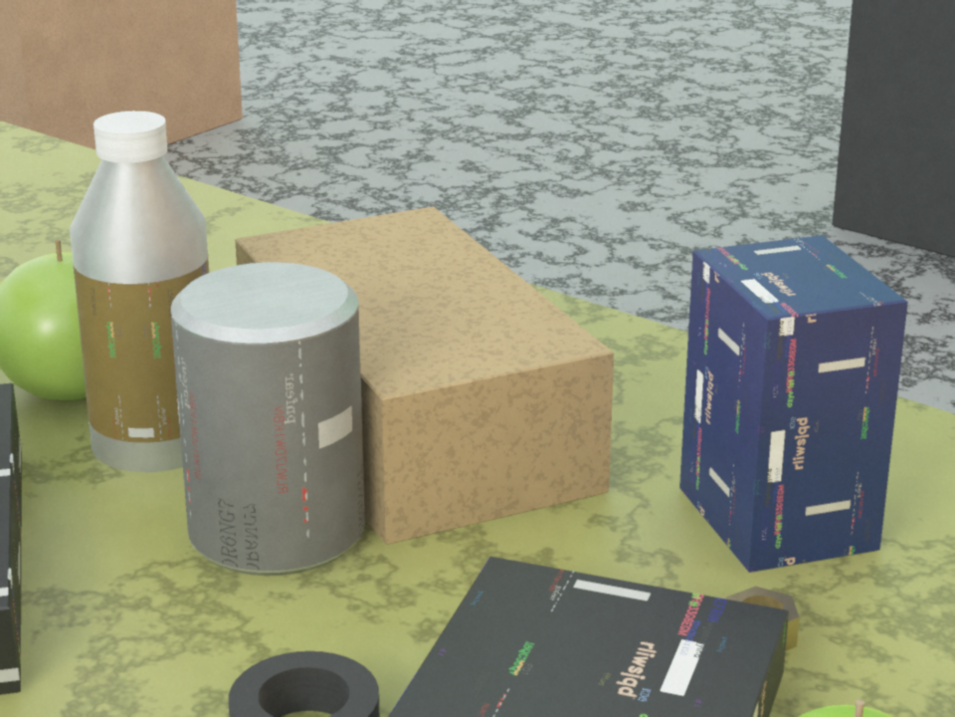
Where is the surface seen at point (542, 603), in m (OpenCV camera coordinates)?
(0.024, 0.090, 0.673)

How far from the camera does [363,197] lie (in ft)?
10.64

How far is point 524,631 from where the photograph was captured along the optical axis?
0.66 metres

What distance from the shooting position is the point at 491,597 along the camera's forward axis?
678 mm

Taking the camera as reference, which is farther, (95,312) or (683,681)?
(95,312)

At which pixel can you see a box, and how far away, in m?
[458,374], 0.755 m

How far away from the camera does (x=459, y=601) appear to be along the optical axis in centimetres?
72.7

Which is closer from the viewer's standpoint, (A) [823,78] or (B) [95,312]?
(B) [95,312]

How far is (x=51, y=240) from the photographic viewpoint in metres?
1.07

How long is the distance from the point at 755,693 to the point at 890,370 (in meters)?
0.16

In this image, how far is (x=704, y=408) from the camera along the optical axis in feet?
2.52

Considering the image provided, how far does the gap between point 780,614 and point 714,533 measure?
11.0cm

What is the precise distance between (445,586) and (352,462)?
0.06 meters

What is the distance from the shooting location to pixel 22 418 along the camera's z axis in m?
0.87

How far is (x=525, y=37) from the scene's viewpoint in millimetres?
4182

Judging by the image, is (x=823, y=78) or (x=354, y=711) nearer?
(x=354, y=711)

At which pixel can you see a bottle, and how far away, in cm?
[133,291], 78.3 cm

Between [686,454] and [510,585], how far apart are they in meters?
0.14

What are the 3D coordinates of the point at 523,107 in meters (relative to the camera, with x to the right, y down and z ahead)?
(0.094, -0.509, 3.716)
